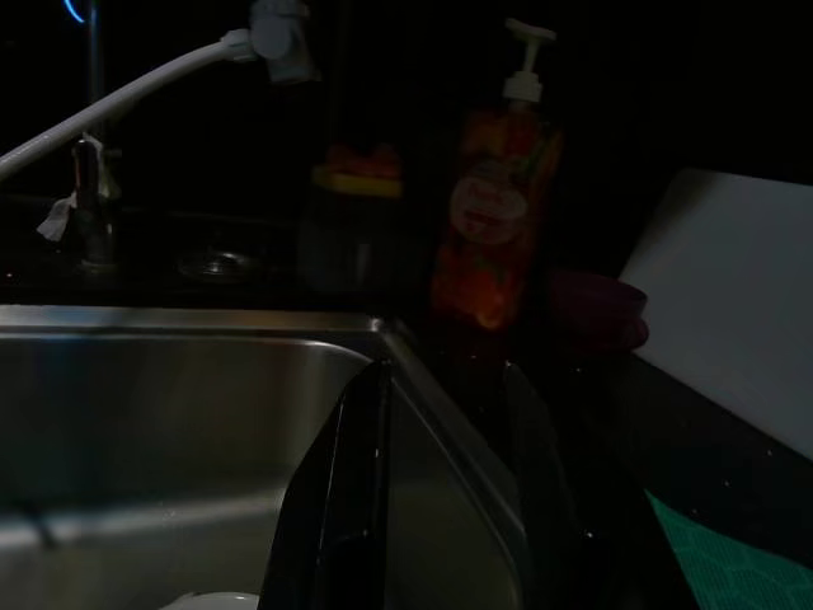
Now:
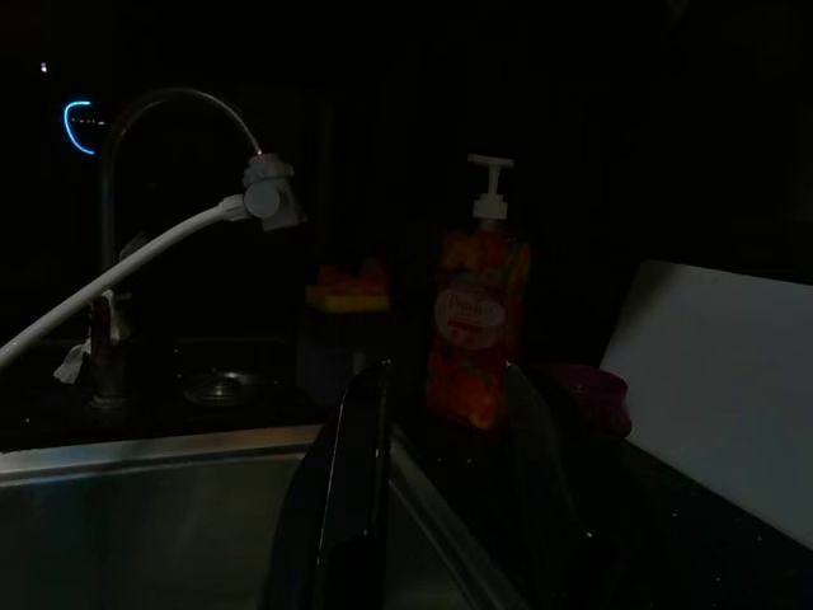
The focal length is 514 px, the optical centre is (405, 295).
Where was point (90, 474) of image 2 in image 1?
[76, 336]
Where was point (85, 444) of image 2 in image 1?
[71, 306]
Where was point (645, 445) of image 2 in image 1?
[657, 360]
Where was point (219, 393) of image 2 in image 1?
[214, 270]
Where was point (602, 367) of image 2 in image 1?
[621, 279]
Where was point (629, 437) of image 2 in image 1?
[640, 350]
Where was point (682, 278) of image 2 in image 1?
[721, 189]
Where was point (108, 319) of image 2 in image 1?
[96, 174]
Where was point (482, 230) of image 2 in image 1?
[511, 112]
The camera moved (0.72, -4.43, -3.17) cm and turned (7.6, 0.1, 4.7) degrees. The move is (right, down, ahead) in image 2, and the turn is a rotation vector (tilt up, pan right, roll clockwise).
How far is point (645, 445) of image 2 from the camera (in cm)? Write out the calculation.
Same point in image 1: (657, 360)
Lens distortion: small
With the camera's turn undone = (657, 360) rotated by (-7.6, -0.1, -4.7) degrees = (669, 409)
Shift in y = 409 - 445 = -36 px
Pixels from centre = 409 - 295 = 114 px
Depth = (focal length × move down - pixels from centre × move ahead) / shift = (514 × (-4.43) - 114 × (-3.17)) / (-36) = (-2277.02 - (-361.38)) / (-36) = -1915.64 / (-36) = 53.2 cm
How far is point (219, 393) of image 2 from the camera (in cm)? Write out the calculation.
Same point in image 1: (214, 270)
Lens distortion: small
With the camera's turn undone = (214, 270) rotated by (-7.6, -0.1, -4.7) degrees = (214, 354)
Shift in y = 354 - 393 = -39 px
Pixels from centre = 354 - 295 = 59 px
Depth = (focal length × move down - pixels from centre × move ahead) / shift = (514 × (-4.43) - 59 × (-3.17)) / (-39) = (-2277.02 - (-187.03)) / (-39) = -2089.99 / (-39) = 53.6 cm
